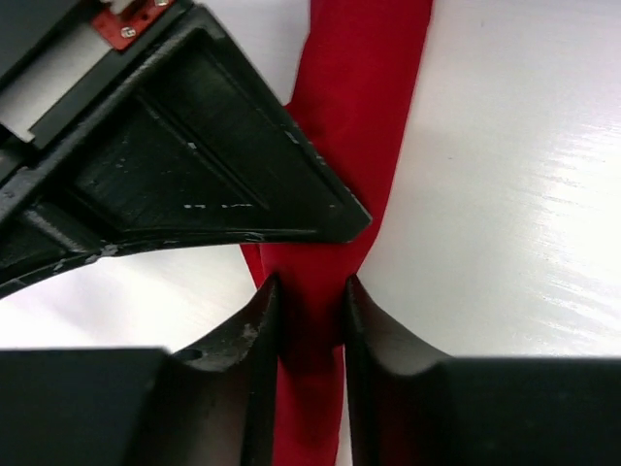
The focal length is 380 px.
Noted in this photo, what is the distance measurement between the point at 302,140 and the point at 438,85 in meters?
0.061

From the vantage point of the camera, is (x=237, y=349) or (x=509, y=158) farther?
(x=509, y=158)

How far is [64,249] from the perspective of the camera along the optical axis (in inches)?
3.62

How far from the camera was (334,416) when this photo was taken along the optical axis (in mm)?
154

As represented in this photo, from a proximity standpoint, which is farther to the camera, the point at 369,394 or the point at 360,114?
the point at 360,114

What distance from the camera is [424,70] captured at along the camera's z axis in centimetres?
13.7

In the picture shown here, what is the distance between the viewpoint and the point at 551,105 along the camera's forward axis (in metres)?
0.119

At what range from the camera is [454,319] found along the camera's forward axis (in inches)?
5.26

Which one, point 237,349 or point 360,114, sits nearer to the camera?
point 237,349

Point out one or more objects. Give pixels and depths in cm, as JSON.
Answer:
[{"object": "napkin", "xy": [361, 107], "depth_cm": 13.6}, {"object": "table", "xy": [515, 195], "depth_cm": 12.5}, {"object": "black wedge", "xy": [194, 164], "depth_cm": 10.0}]

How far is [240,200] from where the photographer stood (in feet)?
0.355

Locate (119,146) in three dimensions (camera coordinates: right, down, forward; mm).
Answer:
(-46, -22, 92)

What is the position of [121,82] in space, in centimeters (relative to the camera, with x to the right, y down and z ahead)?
(-4.2, -3.4, 8.4)

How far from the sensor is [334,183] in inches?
4.55

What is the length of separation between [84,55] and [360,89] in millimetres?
87

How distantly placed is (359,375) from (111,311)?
7.12 inches

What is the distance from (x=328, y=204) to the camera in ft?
0.386

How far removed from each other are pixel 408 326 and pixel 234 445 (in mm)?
91
